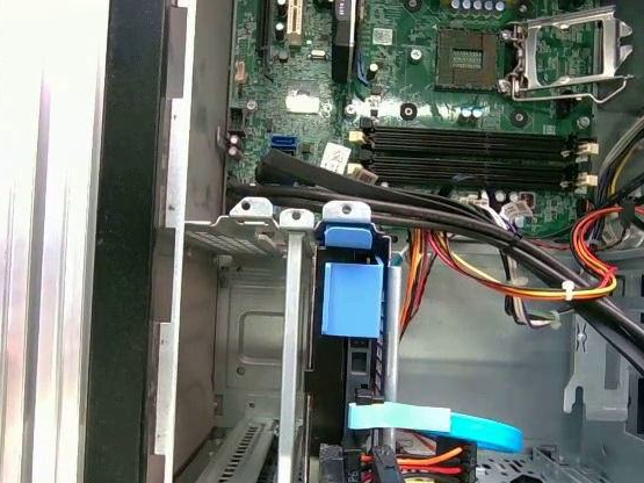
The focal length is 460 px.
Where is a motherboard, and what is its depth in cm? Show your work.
Location: (383, 92)
Edges: (230, 117), (591, 117)
Size in the image = 591 - 230 = 361 px
Physical size: about 24.2 cm
Depth = focal length * physical size / size in the image = 460 * 24.2 / 361 = 30.8 cm
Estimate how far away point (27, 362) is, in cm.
32.0
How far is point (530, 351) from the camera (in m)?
0.322
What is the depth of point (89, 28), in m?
0.325
